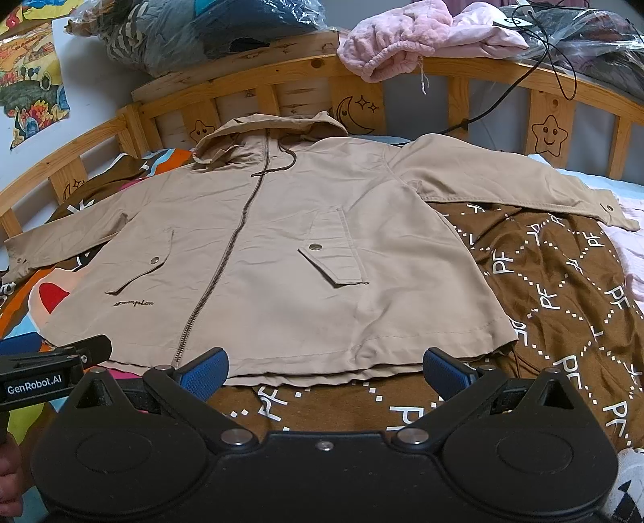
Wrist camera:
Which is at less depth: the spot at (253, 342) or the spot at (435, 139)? the spot at (253, 342)
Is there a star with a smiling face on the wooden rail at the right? Yes, there is.
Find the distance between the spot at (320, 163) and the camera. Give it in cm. 52.9 cm
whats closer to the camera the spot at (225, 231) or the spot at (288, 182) the spot at (225, 231)
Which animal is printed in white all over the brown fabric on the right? It bears white lettering, not an animal.
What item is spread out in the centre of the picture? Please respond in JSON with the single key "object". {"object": "beige jacket"}
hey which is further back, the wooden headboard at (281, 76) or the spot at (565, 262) the wooden headboard at (281, 76)
